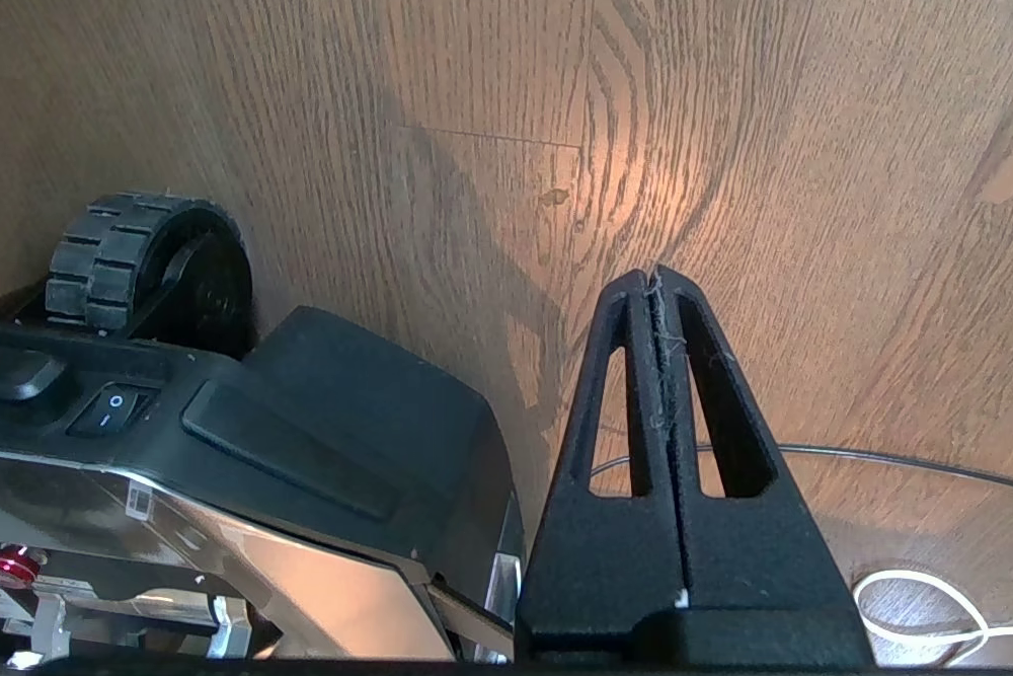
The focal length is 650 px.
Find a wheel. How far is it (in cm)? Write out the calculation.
Position in the image: (137, 226)
Edge pixels: (92, 203), (155, 290)
Apparent span = √((155 - 92)² + (290 - 203)²) = 107 px
Physical span ≈ 7.0 cm
Distance = focal length × physical span / apparent span = 650 × 7.0 / 107 = 42.5 cm
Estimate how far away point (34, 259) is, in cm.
54.4
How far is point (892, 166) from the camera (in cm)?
40.7
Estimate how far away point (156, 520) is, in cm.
30.9
